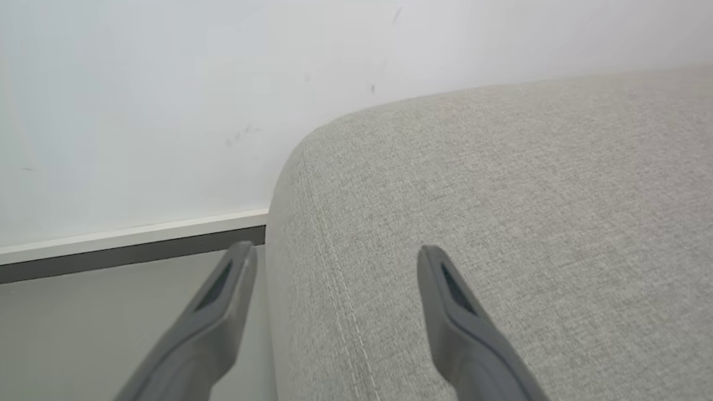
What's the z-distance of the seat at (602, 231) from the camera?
189mm
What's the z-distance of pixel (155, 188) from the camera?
607mm
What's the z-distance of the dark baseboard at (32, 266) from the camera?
624mm
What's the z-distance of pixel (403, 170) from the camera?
254mm
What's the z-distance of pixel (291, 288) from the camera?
245mm
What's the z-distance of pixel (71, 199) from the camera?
583mm
